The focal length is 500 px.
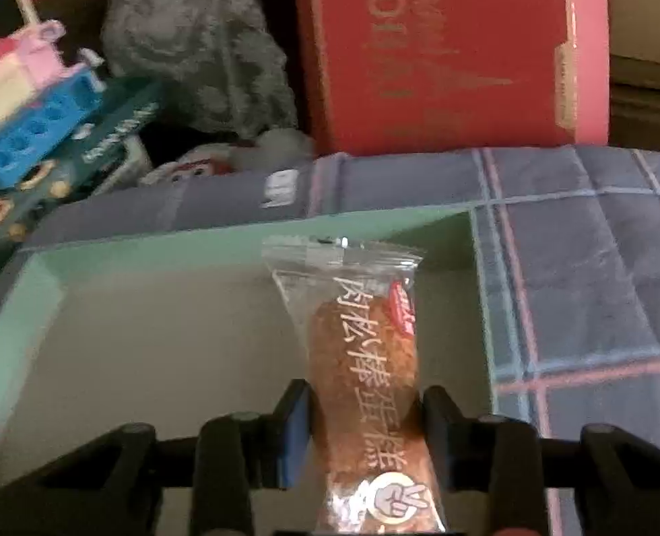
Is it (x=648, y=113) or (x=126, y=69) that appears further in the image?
(x=126, y=69)

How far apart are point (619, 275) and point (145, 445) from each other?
0.336 metres

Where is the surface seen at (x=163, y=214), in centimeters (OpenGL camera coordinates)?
(-17.1, 5.5, -49.2)

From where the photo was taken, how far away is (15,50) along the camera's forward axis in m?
0.751

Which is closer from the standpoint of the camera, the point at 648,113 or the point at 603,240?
the point at 603,240

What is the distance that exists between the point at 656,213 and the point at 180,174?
717 millimetres

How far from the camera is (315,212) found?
17.35 inches

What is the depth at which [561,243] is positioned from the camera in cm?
35.0

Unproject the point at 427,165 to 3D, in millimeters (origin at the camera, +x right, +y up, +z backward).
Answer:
(89, 95, -450)

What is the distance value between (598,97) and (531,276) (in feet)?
0.854

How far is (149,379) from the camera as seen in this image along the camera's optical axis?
1.137 ft

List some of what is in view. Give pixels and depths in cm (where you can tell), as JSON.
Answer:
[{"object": "carton", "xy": [450, 5], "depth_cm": 45.3}, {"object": "clear-wrapped brown roll", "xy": [364, 368]}, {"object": "cloth", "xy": [650, 301], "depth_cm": 29.3}]

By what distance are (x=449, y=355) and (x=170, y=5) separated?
3.034 feet

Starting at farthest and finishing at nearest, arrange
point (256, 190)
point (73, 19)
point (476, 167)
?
point (73, 19), point (256, 190), point (476, 167)

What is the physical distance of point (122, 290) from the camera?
41.2 cm

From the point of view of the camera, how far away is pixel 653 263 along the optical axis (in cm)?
31.4

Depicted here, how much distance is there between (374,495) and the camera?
4.51 inches

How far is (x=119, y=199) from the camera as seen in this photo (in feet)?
1.766
